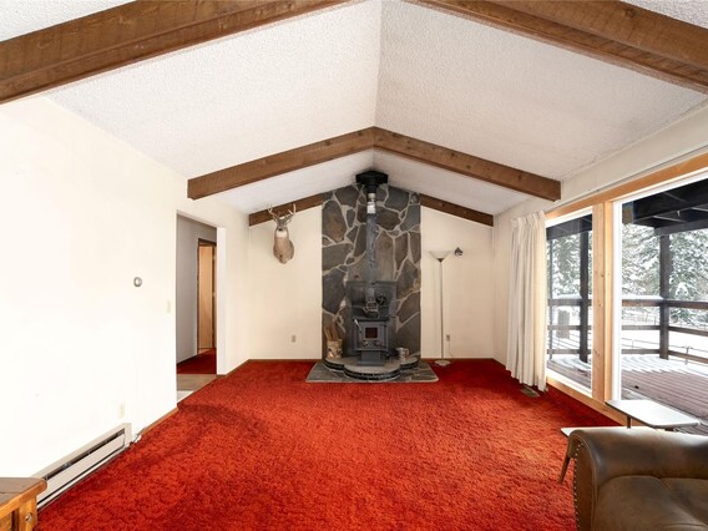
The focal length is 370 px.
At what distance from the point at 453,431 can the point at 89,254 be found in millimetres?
3017

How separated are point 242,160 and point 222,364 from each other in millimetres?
2641

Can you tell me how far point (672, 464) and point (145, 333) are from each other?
11.5 ft

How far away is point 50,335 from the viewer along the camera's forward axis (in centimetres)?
223

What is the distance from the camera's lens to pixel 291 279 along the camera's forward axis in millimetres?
5791

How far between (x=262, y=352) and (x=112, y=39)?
471 centimetres

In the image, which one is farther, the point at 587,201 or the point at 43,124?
the point at 587,201

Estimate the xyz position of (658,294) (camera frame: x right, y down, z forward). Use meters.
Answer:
(2.58, 0.25, 3.09)

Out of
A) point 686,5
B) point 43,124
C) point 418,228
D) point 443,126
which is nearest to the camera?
point 686,5

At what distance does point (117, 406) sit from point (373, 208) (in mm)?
3685

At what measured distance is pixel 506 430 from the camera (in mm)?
3058

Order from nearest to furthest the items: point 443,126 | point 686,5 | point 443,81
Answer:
point 686,5, point 443,81, point 443,126

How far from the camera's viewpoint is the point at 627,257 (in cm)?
323

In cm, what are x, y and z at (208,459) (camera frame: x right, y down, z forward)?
(-101, 135, 262)

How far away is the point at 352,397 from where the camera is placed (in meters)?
4.00

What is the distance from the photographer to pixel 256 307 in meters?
5.81

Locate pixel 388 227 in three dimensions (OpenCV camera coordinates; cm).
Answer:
(54, -59, 579)

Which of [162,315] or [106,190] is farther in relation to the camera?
[162,315]

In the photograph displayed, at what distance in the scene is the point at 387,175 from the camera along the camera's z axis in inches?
206

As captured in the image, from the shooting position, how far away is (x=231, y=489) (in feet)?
7.36

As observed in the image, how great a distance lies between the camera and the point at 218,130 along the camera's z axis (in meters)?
3.05

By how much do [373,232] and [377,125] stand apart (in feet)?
5.90

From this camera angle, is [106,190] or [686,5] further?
[106,190]
